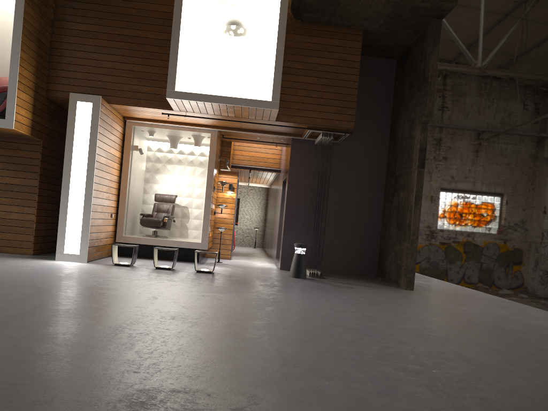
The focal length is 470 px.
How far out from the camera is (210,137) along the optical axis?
10577 millimetres

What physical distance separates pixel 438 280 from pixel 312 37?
650 centimetres

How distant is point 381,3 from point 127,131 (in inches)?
230

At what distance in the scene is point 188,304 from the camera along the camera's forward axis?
17.9 ft

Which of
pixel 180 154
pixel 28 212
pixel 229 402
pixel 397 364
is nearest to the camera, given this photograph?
pixel 229 402

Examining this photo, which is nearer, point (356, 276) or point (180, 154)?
point (356, 276)

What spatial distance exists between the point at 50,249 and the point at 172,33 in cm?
510

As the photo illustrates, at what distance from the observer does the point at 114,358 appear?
3215mm

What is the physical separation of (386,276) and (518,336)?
4927 mm

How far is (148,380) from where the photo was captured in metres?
2.85

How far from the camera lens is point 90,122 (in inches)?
343

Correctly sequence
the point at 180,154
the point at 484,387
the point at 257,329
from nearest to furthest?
the point at 484,387, the point at 257,329, the point at 180,154

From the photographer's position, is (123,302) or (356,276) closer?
(123,302)

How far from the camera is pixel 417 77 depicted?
30.9 feet

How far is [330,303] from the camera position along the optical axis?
21.5ft

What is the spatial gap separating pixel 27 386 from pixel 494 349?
158 inches

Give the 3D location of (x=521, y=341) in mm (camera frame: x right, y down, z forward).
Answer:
(2642, 1201, 5059)

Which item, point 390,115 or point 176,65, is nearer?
point 176,65

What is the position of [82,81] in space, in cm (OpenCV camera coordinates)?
(-370, -286, 916)

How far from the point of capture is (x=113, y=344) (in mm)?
3545

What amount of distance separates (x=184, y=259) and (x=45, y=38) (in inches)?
204

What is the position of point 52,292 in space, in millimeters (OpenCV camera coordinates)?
(-2556, 729, 5462)

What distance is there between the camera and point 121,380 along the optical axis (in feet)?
9.22
